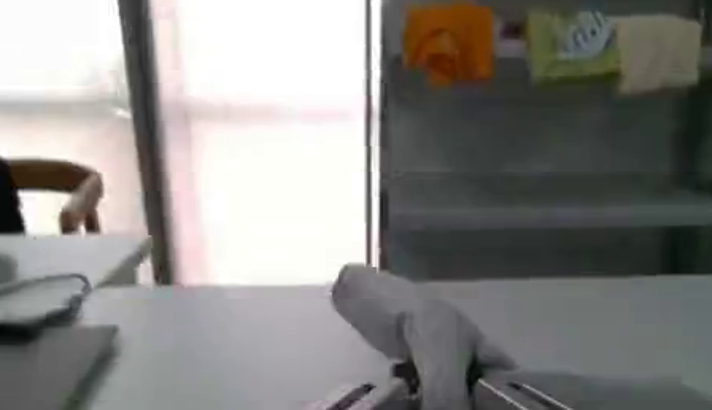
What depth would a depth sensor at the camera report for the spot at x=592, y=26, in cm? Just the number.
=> 107
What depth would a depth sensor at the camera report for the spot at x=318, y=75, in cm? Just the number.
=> 164
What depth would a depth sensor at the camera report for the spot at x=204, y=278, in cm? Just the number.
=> 181
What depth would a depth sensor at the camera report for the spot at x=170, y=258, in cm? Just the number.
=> 179
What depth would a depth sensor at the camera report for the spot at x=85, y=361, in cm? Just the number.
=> 43
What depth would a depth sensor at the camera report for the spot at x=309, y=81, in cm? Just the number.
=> 164
